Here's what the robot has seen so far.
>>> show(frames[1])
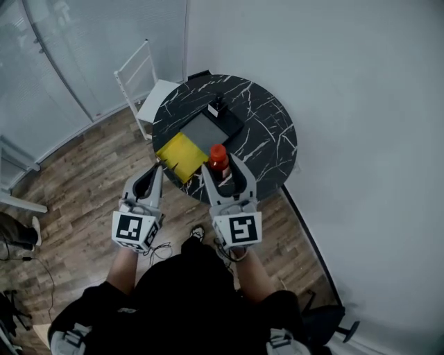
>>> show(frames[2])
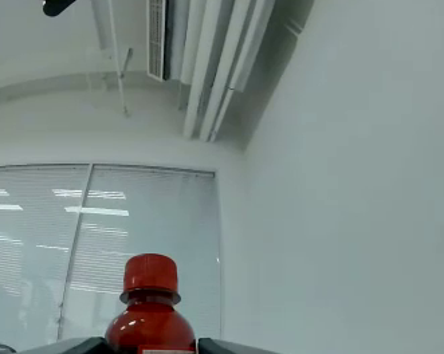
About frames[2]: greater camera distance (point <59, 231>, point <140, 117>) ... Point <140, 117>
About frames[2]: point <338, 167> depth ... 1.0 meters
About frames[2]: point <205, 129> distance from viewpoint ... 2.0 meters
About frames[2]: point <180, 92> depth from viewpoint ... 2.2 meters
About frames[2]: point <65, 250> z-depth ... 1.1 meters
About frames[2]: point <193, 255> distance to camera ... 1.4 meters
